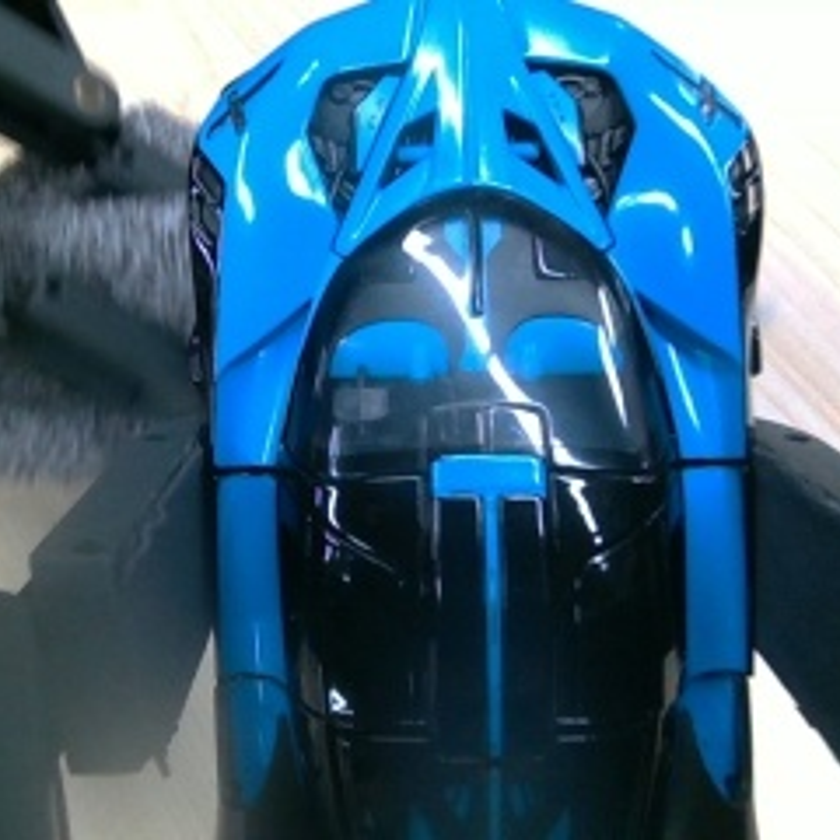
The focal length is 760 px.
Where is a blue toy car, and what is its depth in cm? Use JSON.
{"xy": [477, 166], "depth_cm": 7.9}
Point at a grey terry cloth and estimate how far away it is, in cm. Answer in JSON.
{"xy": [36, 218], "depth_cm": 12.8}
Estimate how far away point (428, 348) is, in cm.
7.6
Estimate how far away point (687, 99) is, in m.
0.079
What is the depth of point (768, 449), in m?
0.080
